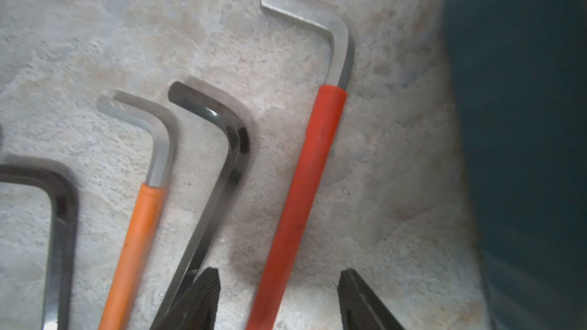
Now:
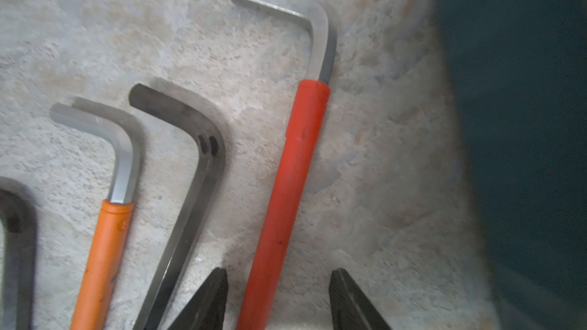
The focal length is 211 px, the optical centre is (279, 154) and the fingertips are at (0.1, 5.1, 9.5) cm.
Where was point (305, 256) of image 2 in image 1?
[317, 242]
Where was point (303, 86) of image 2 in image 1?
[323, 90]
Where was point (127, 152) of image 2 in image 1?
[164, 143]
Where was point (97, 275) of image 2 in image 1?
[135, 250]
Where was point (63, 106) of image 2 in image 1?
[107, 99]
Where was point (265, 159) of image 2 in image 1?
[284, 154]
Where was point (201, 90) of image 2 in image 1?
[230, 90]
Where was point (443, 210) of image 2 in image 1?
[441, 206]
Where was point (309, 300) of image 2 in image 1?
[319, 281]
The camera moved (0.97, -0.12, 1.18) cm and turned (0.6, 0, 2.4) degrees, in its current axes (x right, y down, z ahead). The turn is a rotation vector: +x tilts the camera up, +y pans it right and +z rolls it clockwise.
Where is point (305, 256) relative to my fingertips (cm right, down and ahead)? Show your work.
In image 1: (317, 242)
Lens distortion: small
Without the rotation = (317, 242) rotated by (-0.6, 0, -2.4) degrees = (321, 243)
Disparity in x = 321 - 305 = 16 px
Pixels from centre = 321 - 279 = 42 px
Depth = (focal length × move right - pixels from centre × move ahead) / disparity = (211 × 0.97 - 42 × 1.18) / 16 = (204.67 - 49.56) / 16 = 155.11 / 16 = 9.7 cm
Right of the camera ≈ 1.2 cm
Down from the camera ≈ 4.4 cm
Offset = (right, down, depth) - fingertips = (1.2, 4.4, 9.7) - (0.1, 5.1, 9.5) = (1.1, -0.7, 0.2) cm
Would closing now pinch that exact spot? yes
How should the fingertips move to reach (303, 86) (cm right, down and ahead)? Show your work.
In image 1: (323, 90)
Lens distortion: small
Without the rotation = (323, 90) rotated by (-0.6, 0, -2.4) degrees = (320, 91)
Disparity in x = 320 - 303 = 17 px
Pixels from centre = 320 - 279 = 41 px
Depth = (focal length × move right - pixels from centre × move ahead) / disparity = (211 × 0.97 - 41 × 1.18) / 17 = (204.67 - 48.38) / 17 = 156.29 / 17 = 9.2 cm
Right of the camera ≈ 1.0 cm
Down from the camera ≈ -2.8 cm
Offset = (right, down, depth) - fingertips = (1.0, -2.8, 9.2) - (0.1, 5.1, 9.5) = (0.9, -7.9, -0.3) cm
Would closing now pinch that exact spot? no
